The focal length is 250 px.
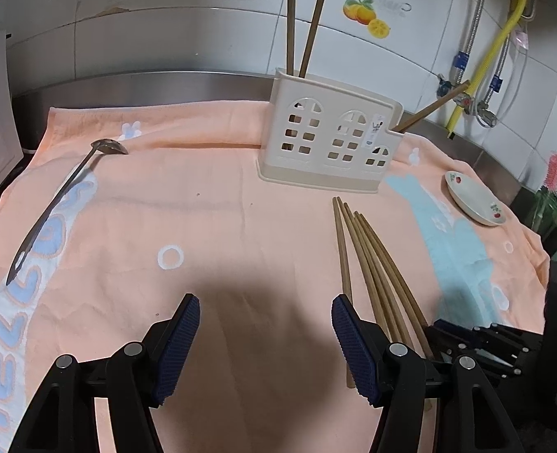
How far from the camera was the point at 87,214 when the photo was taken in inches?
8.09

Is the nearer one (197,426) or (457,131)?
(197,426)

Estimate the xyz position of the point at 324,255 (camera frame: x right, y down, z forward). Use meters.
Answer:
(0.048, 0.030, 0.260)

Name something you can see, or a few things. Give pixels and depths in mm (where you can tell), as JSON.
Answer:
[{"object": "holder", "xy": [329, 141], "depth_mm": 304}, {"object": "yellow hose", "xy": [505, 31]}, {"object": "metal spoon", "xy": [39, 226]}]

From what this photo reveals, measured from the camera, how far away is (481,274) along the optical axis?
0.983ft

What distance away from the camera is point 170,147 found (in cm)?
34.2

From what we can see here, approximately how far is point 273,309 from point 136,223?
15.7 centimetres

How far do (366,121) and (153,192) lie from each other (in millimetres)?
271

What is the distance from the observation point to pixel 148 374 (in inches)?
2.42

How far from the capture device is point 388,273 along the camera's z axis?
0.263m

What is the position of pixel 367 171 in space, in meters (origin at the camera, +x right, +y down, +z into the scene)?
(0.130, -0.081, 0.349)

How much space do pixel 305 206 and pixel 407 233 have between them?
0.504 ft

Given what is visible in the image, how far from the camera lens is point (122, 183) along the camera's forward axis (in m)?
0.263

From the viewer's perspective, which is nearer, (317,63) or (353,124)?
(353,124)

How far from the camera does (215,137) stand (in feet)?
1.178

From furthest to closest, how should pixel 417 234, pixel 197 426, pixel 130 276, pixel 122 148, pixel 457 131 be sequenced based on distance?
pixel 457 131 → pixel 417 234 → pixel 122 148 → pixel 130 276 → pixel 197 426

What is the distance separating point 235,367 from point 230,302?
2.18 inches

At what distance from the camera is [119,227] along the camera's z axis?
8.47 inches
